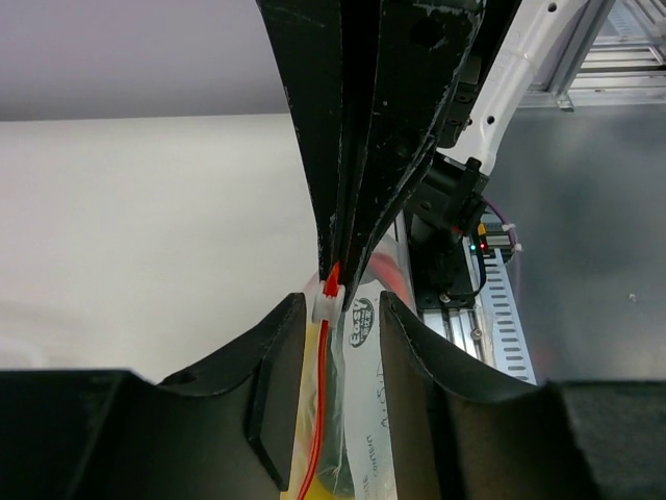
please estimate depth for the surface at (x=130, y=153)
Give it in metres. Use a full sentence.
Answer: Seen from the camera, the surface at (x=130, y=153) lies at a depth of 0.628 metres.
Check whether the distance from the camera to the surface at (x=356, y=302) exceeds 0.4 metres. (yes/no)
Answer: no
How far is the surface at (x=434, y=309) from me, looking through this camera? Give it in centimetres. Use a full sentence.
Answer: Relative to the camera, the surface at (x=434, y=309) sits at a depth of 48.3 centimetres.
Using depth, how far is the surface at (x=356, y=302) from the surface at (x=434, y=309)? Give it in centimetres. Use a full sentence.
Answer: The distance of the surface at (x=356, y=302) from the surface at (x=434, y=309) is about 30.4 centimetres.
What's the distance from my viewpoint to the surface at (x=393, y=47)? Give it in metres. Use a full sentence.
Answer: From where the picture was taken, the surface at (x=393, y=47) is about 0.099 metres away.
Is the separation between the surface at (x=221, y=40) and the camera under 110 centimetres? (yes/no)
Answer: yes
